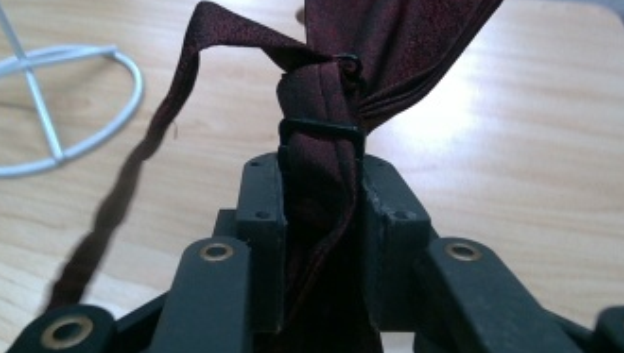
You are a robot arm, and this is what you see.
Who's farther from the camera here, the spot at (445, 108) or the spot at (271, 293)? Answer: Probably the spot at (445, 108).
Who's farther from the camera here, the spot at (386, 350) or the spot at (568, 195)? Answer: Probably the spot at (568, 195).
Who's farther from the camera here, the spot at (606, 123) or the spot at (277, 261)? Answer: Probably the spot at (606, 123).
